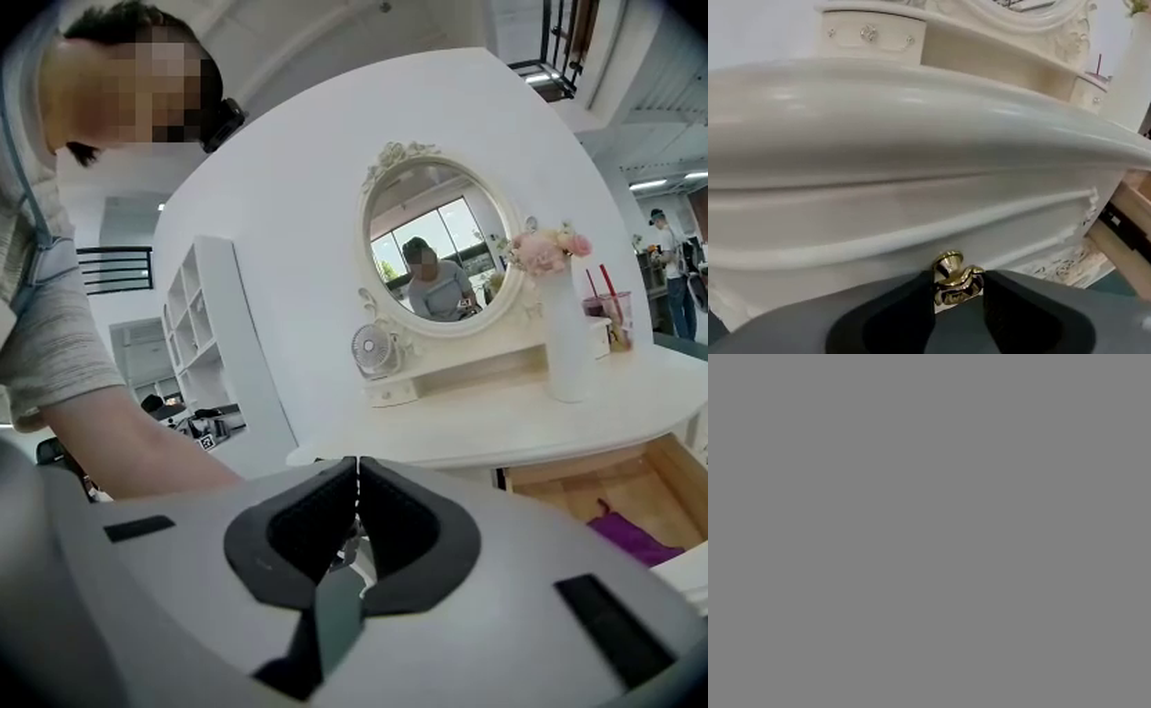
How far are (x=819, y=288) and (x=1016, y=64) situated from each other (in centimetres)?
52.8

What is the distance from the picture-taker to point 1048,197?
104 millimetres

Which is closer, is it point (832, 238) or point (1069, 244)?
point (832, 238)

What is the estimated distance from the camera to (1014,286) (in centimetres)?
6.8

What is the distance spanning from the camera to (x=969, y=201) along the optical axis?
91mm

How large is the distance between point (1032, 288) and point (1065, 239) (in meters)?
0.116

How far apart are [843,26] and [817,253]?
0.326m

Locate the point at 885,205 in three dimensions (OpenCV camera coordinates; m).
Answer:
(-0.018, 0.012, 0.077)

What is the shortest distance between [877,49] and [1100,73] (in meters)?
0.709

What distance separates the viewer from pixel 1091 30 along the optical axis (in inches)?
13.97

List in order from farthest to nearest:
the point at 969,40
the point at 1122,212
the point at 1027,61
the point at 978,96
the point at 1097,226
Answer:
the point at 1027,61, the point at 969,40, the point at 1097,226, the point at 1122,212, the point at 978,96

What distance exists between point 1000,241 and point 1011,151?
2.80 inches

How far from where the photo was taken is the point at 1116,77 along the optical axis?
22.4 cm

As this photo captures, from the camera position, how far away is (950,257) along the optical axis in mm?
101

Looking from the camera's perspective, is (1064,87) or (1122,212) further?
(1064,87)

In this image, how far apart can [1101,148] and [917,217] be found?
4.59 inches

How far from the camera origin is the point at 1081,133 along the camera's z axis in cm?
7.6

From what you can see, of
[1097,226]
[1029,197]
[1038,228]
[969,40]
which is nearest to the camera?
[1029,197]

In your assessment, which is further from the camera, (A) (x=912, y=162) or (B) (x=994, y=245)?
(B) (x=994, y=245)

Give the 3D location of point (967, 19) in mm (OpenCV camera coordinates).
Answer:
(74, -362, 341)

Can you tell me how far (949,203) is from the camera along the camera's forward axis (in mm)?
87

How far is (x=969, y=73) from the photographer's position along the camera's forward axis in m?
0.396

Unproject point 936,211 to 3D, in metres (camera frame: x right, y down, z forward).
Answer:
(0.003, 0.016, 0.087)
